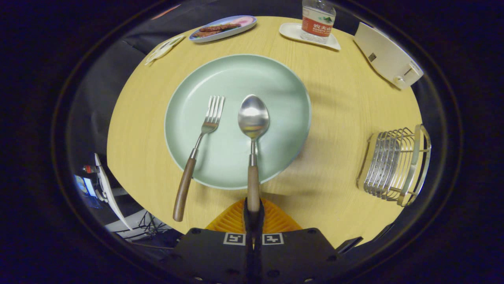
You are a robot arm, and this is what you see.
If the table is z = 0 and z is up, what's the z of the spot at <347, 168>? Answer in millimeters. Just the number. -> 0
